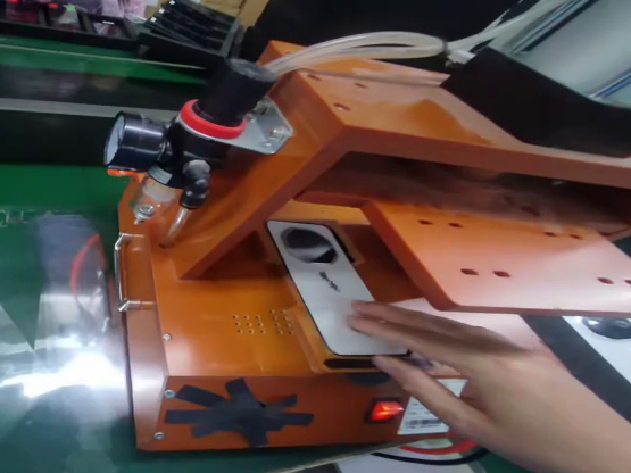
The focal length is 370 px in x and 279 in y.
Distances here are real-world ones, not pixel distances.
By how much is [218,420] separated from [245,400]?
28 millimetres

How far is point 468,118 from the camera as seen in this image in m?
0.25

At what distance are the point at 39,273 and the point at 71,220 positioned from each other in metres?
0.11

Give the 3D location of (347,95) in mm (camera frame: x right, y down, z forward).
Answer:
(13, -90, 210)

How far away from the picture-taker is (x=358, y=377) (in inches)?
13.12

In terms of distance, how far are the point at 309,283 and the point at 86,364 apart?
22.5 centimetres

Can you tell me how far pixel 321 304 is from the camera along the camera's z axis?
1.155 ft

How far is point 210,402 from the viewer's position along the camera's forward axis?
25.8cm

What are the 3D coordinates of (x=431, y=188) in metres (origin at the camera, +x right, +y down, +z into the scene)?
(0.061, -0.038, 0.288)

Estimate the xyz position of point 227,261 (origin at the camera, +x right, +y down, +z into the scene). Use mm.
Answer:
(-70, 30, 342)

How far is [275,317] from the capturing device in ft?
1.08

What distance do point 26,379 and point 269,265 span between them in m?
0.26

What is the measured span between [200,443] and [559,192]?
0.35 m

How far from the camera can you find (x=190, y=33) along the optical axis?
2.997 feet

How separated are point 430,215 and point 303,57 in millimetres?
134

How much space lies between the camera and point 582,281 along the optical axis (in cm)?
28.8

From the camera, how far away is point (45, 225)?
0.36 meters

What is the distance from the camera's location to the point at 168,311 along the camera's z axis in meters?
0.27
